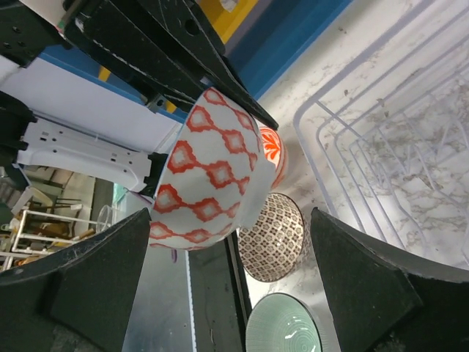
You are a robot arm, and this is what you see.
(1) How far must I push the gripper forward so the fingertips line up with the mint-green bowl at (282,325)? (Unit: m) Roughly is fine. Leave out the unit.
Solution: 0.01
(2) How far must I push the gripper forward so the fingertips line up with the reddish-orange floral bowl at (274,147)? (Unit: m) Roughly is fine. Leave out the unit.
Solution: 0.23
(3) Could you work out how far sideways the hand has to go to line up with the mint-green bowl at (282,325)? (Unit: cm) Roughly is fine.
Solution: right 6
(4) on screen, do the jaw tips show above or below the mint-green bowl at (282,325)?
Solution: above
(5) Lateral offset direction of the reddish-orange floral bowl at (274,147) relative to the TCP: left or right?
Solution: right
